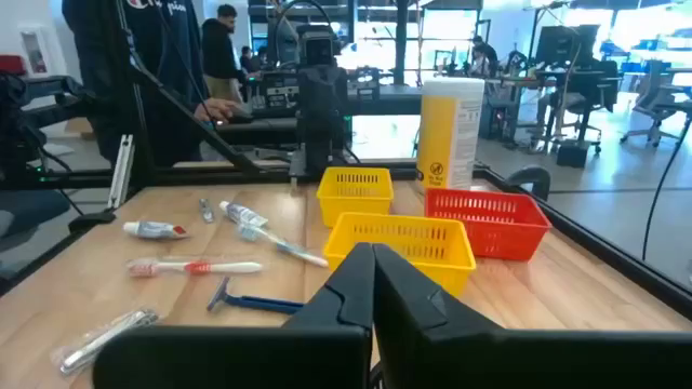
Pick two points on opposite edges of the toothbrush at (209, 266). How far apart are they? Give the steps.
Physical size ≈ 16.3 cm
Endpoints: (127, 266), (262, 266)
Size in the image = 262 - 127 = 135 px
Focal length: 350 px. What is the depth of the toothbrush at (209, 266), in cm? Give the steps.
Distance from the camera = focal length · physical size / size in the image = 350 · 16.3 / 135 = 42.3 cm
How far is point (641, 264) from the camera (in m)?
0.418
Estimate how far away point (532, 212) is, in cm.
48.6
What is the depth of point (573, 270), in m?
0.435
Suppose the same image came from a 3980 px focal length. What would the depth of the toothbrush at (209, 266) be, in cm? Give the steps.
Distance from the camera = focal length · physical size / size in the image = 3980 · 16.3 / 135 = 480.5 cm
